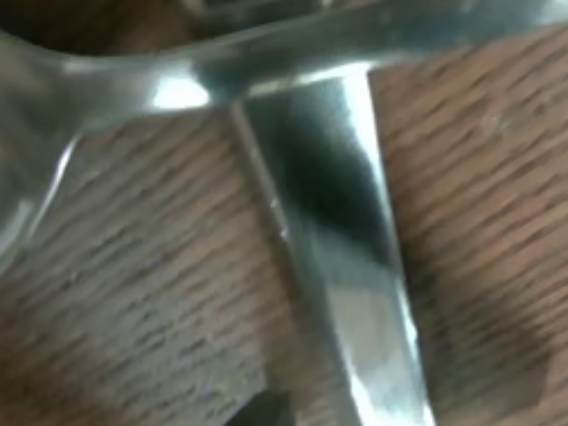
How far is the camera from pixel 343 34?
64mm

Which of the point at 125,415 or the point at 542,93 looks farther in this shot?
the point at 125,415

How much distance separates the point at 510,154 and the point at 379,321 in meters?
0.027

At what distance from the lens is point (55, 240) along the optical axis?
0.089m

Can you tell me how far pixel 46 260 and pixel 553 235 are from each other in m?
0.059

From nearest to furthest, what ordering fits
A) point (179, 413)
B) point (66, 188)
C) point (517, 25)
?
1. point (517, 25)
2. point (66, 188)
3. point (179, 413)

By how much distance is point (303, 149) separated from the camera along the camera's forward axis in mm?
76

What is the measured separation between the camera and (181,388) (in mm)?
102

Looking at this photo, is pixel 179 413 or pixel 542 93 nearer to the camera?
pixel 542 93

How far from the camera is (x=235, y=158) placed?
80 millimetres

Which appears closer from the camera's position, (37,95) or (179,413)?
(37,95)

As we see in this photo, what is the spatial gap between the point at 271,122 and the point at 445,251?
27 millimetres

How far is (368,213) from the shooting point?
0.081 meters

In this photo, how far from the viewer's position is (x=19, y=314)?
0.096 m

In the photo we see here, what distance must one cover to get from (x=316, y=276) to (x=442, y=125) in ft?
0.078

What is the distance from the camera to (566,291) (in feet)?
0.288

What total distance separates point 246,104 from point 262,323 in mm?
32

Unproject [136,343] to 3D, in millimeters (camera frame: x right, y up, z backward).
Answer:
(-18, -16, -98)

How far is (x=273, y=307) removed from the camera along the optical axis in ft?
0.304

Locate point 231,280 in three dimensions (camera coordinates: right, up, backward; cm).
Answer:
(-0.6, -0.8, -9.1)

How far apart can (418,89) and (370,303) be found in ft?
0.092

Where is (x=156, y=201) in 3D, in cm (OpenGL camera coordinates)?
(-1.3, 0.1, -8.5)

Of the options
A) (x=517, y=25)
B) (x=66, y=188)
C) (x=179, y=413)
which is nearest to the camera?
(x=517, y=25)
